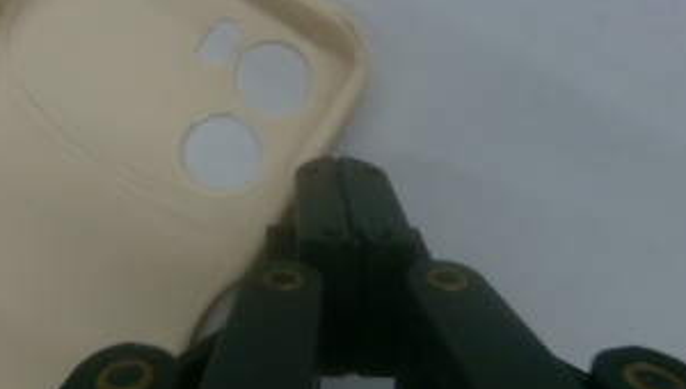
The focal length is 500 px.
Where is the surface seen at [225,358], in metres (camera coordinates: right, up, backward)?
(-0.013, -0.018, -0.056)

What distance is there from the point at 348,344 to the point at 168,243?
52mm

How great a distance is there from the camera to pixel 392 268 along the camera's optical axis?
0.08m

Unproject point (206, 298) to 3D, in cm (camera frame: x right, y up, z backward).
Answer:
(-2.7, -2.1, -9.8)

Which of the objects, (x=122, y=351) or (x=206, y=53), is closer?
(x=122, y=351)

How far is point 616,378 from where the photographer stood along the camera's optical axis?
62 mm

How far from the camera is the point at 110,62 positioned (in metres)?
0.11

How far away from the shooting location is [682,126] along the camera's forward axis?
126mm

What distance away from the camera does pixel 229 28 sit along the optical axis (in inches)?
4.50

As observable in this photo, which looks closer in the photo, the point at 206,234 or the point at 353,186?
the point at 353,186

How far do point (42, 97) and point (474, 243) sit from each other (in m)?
0.11

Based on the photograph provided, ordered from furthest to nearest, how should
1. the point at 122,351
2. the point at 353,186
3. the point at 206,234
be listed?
the point at 206,234 > the point at 353,186 > the point at 122,351

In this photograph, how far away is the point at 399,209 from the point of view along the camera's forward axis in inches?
3.32

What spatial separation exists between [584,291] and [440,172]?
0.04 meters

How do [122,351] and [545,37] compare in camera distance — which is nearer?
[122,351]

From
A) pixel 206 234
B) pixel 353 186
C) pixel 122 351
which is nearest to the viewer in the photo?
pixel 122 351

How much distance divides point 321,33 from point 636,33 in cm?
7.7

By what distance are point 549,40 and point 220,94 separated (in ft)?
0.26

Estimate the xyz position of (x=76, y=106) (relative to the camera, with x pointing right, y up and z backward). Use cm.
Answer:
(-6.2, 2.0, -10.9)

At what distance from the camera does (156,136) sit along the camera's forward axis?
0.363 ft

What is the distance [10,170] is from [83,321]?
0.04 meters

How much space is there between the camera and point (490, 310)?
0.07 meters

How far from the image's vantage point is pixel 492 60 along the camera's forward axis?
12.2 centimetres
